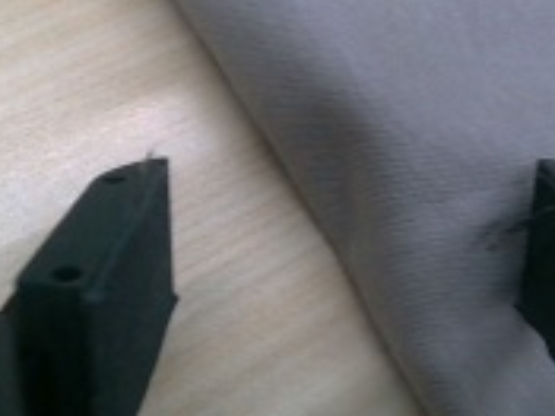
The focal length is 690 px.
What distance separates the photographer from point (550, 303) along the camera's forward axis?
0.088 meters

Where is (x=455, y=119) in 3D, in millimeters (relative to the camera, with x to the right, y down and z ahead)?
(25, -13, 97)

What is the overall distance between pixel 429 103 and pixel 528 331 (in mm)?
34

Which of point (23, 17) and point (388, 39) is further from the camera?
point (23, 17)

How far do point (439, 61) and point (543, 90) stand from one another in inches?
0.71

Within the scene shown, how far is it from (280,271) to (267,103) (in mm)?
32

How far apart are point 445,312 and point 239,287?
0.129 ft

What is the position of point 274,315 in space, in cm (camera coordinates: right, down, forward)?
(0.0, 1.8, 11.8)

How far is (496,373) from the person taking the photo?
0.300ft

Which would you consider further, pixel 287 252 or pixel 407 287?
pixel 287 252

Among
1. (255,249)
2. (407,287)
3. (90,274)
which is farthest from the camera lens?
(255,249)

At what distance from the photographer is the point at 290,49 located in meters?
0.099

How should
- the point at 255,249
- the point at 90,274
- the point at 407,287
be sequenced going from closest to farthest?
the point at 90,274 → the point at 407,287 → the point at 255,249

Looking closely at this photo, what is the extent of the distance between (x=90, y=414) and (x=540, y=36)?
0.297 ft

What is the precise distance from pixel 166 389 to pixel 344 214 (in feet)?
0.131

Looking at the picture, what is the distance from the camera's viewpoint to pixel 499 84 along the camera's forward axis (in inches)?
4.07

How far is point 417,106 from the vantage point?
9.7cm

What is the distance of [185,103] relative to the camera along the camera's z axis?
13.1cm

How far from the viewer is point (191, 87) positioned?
0.435ft

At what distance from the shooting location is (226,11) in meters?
0.104

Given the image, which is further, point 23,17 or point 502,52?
point 23,17

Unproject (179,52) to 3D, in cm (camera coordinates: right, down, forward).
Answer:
(-1.9, -3.1, 13.5)

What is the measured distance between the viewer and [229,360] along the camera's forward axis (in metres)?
0.114
